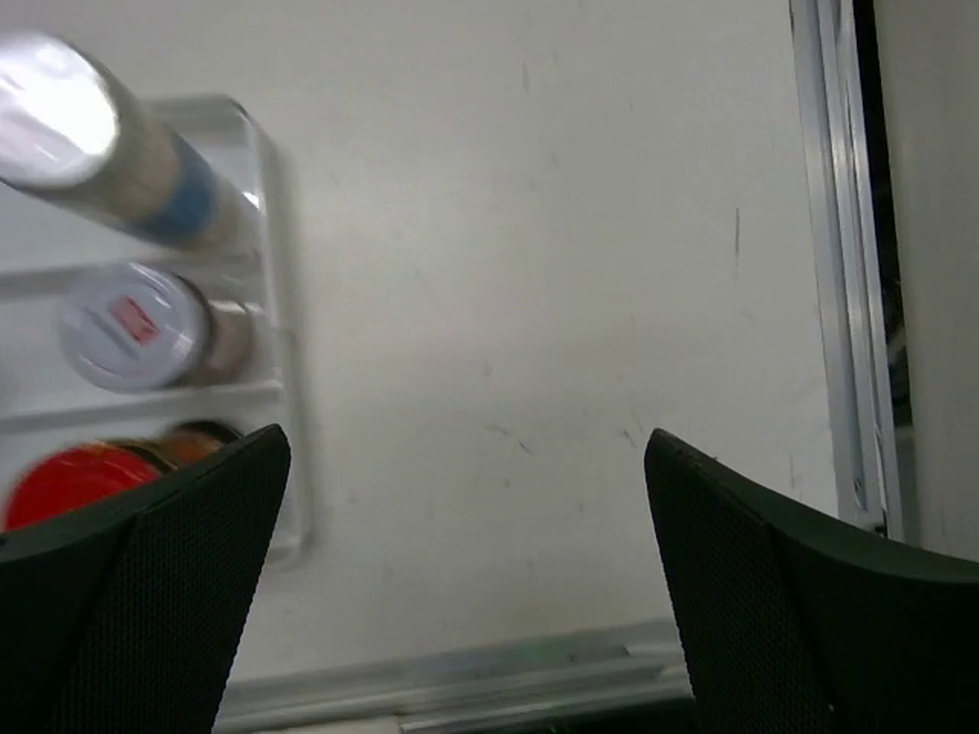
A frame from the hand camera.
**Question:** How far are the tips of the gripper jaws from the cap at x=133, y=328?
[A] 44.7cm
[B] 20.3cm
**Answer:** B

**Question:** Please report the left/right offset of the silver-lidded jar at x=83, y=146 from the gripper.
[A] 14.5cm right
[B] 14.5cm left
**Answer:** B

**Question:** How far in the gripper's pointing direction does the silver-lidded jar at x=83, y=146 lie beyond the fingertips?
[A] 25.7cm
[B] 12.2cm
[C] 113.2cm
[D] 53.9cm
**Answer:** B

